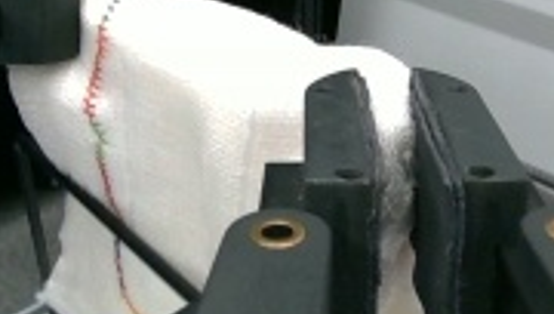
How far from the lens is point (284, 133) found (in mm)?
135

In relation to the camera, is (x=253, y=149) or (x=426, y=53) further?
(x=426, y=53)

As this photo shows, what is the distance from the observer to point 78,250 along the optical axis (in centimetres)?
21.3

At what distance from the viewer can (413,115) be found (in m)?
0.108

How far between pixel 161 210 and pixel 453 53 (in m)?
1.453

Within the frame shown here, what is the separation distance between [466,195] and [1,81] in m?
1.475

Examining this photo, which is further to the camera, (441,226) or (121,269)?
(121,269)

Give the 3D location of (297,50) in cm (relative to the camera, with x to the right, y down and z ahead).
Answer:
(0.5, -2.3, 14.5)

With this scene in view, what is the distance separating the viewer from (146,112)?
0.560 ft

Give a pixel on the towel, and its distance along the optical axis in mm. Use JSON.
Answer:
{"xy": [198, 130], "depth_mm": 155}

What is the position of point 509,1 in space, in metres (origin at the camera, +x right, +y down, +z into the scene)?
(0.499, -0.332, 1.377)

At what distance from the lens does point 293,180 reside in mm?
94

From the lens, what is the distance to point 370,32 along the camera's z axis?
171.1 centimetres

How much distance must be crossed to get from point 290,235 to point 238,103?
71mm

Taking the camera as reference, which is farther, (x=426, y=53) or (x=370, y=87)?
(x=426, y=53)

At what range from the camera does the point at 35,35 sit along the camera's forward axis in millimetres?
169

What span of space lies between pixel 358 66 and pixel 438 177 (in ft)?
0.167

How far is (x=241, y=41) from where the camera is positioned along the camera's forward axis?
15.5 cm
